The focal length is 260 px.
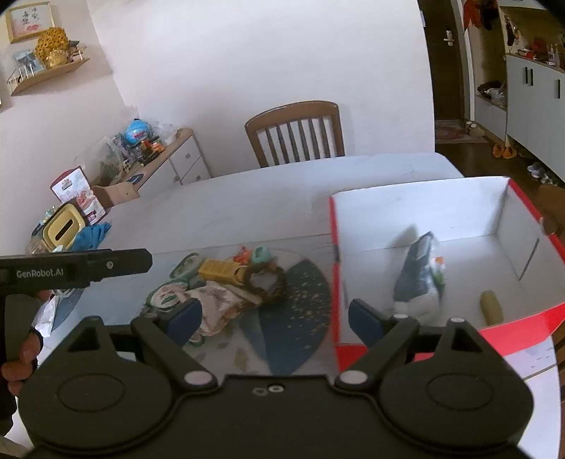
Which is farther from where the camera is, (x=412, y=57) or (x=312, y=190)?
(x=412, y=57)

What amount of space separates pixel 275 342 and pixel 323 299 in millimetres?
87

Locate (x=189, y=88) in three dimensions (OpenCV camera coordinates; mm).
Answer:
(-452, -797, 1140)

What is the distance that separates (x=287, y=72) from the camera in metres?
1.062

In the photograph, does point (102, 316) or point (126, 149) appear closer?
point (102, 316)

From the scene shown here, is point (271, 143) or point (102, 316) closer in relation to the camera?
point (102, 316)

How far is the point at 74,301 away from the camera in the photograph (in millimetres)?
511

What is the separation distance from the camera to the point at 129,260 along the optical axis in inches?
6.92

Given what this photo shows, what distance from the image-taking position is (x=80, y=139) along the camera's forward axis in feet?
2.940

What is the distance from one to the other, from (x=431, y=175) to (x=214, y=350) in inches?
21.06

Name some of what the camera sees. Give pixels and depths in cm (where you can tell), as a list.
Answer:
- dark blue packet (418, 272): 27.1 cm
- red box (509, 317)
- dark round mat (300, 300): 35.9 cm
- small yellowish cylinder (491, 306): 23.3 cm

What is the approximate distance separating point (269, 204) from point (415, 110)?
1.070 meters

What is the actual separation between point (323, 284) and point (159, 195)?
0.667 meters

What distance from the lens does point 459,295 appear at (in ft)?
0.922

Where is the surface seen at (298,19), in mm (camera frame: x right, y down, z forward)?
(95, -1006, 871)

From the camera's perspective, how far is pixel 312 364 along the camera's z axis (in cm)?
28.4

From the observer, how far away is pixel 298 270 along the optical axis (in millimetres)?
402

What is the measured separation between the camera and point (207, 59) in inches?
40.72
